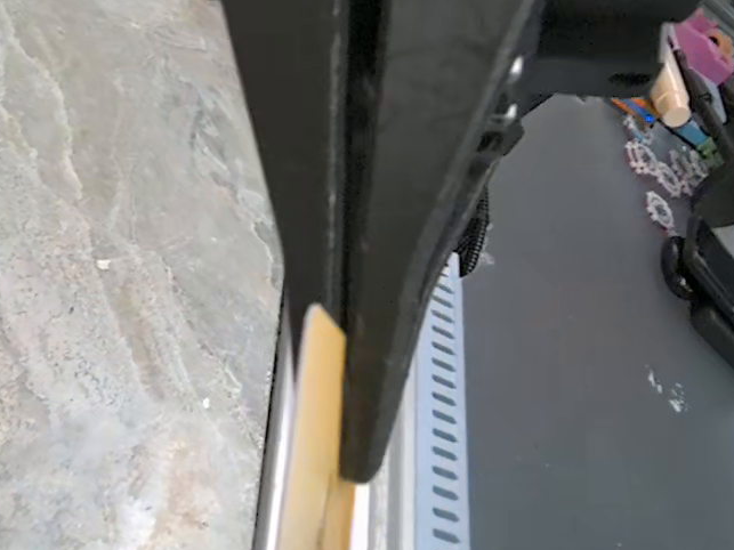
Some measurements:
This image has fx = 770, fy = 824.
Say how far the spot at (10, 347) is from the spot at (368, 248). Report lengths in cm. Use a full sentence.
Measured in 3D, the distance from the spot at (10, 347) to the spot at (368, 248) is 27.7 cm.
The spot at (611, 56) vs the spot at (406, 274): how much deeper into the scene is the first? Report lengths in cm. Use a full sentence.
The camera's distance to the spot at (611, 56) is greater than its distance to the spot at (406, 274) by 3.3 cm.
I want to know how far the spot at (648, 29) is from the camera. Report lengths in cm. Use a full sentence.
From the viewpoint of this photo, the spot at (648, 29) is 14.3 cm away.
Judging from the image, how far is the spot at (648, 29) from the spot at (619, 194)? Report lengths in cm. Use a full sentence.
The 3D distance between the spot at (648, 29) and the spot at (619, 194) comes to 62.8 cm.
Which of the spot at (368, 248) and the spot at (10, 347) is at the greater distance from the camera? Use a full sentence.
Of the two, the spot at (368, 248) and the spot at (10, 347), the farther is the spot at (10, 347).
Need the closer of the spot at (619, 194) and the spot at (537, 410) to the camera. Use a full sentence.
From the camera's viewpoint, the closer of the spot at (619, 194) and the spot at (537, 410) is the spot at (537, 410).
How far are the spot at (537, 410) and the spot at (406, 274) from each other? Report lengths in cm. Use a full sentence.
The vector from the spot at (537, 410) to the spot at (406, 274) has a length of 44.3 cm.
